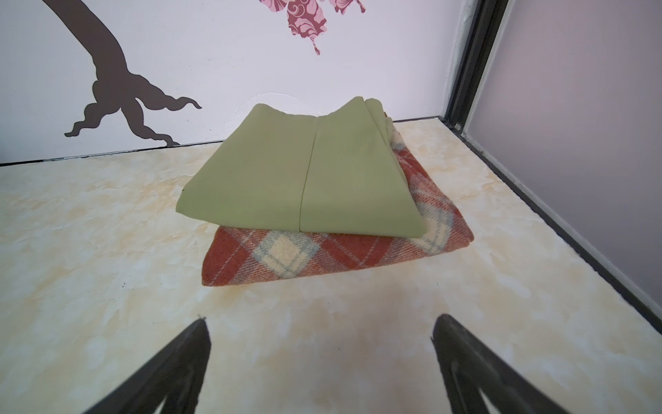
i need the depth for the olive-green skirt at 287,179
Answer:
about 23.1 cm
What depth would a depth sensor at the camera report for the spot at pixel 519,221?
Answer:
about 25.6 cm
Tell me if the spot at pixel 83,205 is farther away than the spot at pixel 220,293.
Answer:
yes
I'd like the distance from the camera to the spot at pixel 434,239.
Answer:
about 21.0 cm
